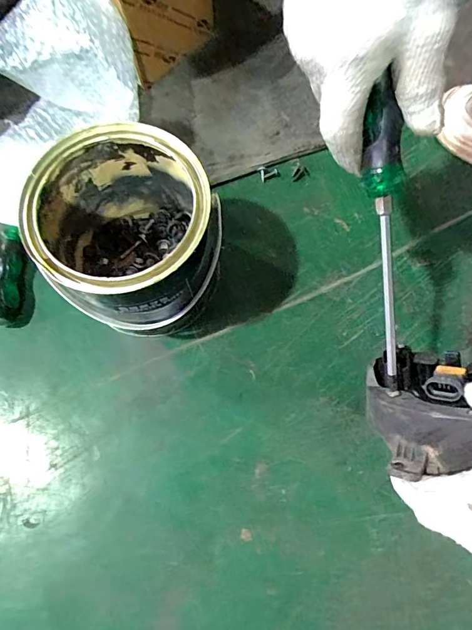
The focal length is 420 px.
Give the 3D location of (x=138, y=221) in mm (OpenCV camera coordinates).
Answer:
(-115, -110, 492)

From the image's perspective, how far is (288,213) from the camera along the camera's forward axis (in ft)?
1.700

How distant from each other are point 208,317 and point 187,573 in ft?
0.849

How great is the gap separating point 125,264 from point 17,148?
0.189m

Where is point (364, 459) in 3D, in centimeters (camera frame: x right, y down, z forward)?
(13.4, 15.0, 43.5)

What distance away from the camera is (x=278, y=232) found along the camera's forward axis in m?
0.511

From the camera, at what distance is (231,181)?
52.7 cm

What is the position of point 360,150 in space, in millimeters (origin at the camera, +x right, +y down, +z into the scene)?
(80, -105, 268)

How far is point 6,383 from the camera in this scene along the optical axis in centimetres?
45.5

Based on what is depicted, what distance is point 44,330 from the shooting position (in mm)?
472

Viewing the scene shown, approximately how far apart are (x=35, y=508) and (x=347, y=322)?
38.3cm

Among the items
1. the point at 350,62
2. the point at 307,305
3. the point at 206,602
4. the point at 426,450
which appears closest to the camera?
the point at 350,62

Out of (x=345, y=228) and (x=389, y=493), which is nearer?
(x=389, y=493)

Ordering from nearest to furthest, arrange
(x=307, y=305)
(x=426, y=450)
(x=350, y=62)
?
(x=350, y=62)
(x=426, y=450)
(x=307, y=305)

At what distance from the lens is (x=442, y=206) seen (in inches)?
20.37

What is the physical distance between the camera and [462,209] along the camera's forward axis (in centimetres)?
51.8

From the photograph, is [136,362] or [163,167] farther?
[136,362]

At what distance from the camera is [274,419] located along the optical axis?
448mm

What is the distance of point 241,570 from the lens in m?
0.405

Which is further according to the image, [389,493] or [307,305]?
[307,305]

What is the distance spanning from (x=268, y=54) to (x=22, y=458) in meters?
0.590

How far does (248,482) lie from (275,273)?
0.233 meters

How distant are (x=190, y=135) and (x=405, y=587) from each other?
0.556 m
